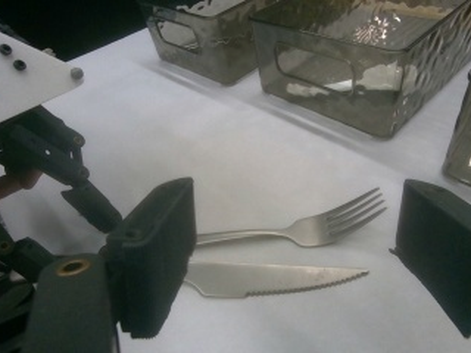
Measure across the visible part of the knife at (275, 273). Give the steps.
True size ≈ 1.7 cm
Endpoints: (275, 292), (276, 264)
Size in the image = sqrt((276 - 275)^2 + (292 - 264)^2) = 28 px
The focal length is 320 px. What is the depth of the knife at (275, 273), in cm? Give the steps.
Depth = focal length * true size / size in the image = 320 * 1.7 / 28 = 19.4 cm
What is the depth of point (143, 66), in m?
0.43
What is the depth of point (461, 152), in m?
0.21
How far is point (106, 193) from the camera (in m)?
0.26
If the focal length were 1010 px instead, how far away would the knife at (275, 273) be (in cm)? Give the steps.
Depth = focal length * true size / size in the image = 1010 * 1.7 / 28 = 61.3 cm
